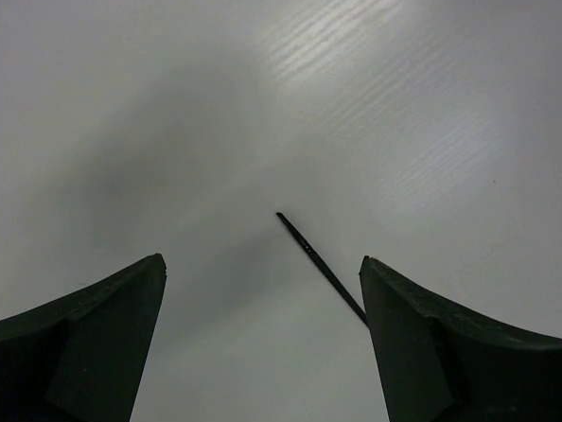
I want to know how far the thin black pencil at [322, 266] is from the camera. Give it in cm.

About 25.8 cm from the camera.

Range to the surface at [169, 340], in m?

The camera is 0.271 m from the surface at [169, 340].

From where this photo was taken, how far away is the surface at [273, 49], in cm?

It's 21.3 cm away.

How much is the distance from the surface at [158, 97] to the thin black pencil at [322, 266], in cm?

Approximately 15.1 cm.

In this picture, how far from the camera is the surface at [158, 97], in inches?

Depth: 8.5 in.

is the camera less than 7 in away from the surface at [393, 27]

Nope.

